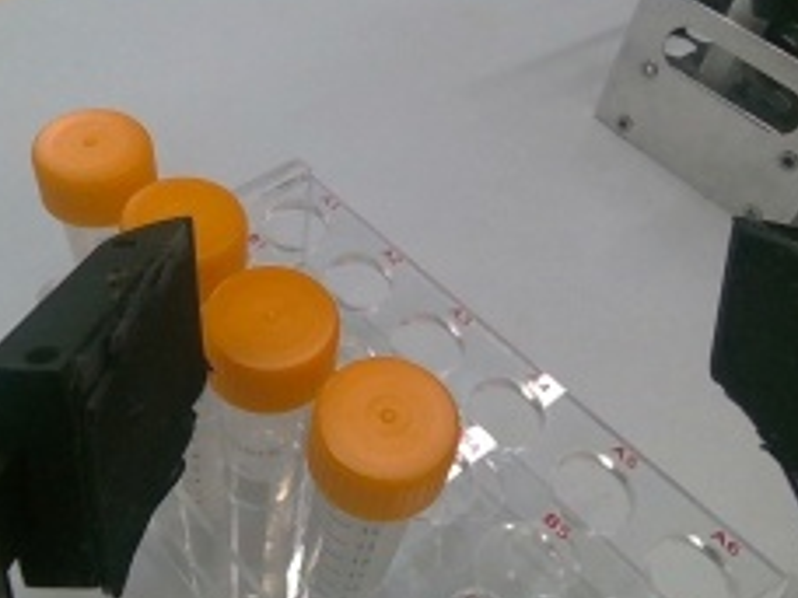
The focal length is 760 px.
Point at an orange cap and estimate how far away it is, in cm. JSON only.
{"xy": [383, 424], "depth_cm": 10.3}
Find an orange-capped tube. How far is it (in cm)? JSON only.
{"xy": [194, 197], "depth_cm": 12.8}
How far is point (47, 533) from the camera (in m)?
0.066
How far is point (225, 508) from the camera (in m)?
0.147
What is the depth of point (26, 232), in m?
0.275
